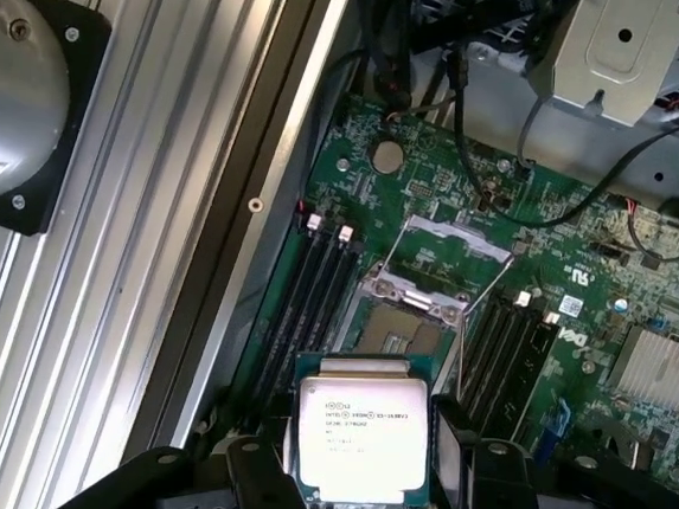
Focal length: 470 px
Query: What depth would a depth sensor at the camera report for the spot at pixel (619, 284) (cm)?
Result: 30 cm.
Query: What is the depth value of the spot at pixel (128, 188) (cm)?
Result: 33 cm.
Query: Determine the distance from the spot at pixel (196, 60) to the spot at pixel (335, 283). Give it in cm.
Result: 18 cm.
